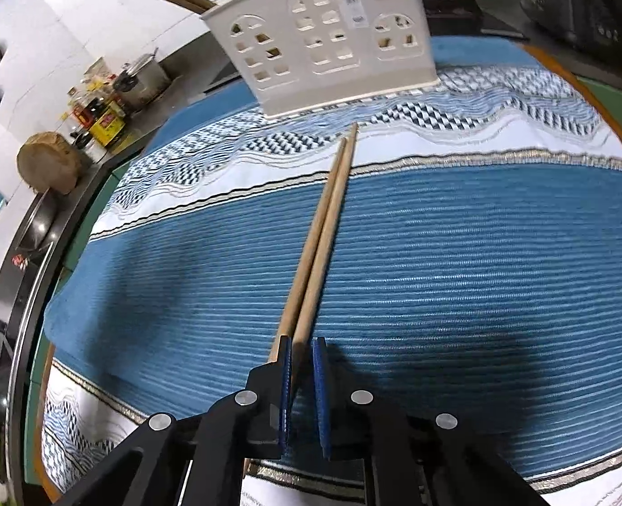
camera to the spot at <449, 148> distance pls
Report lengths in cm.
About 16.9 centimeters
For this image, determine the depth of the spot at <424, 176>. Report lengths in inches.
About 6.4 inches
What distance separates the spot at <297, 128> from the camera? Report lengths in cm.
About 24.5 centimeters
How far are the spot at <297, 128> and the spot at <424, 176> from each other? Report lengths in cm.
About 13.6 centimeters
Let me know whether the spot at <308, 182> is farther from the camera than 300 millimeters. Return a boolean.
False
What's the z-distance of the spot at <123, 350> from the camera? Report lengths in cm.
About 18.2 centimeters
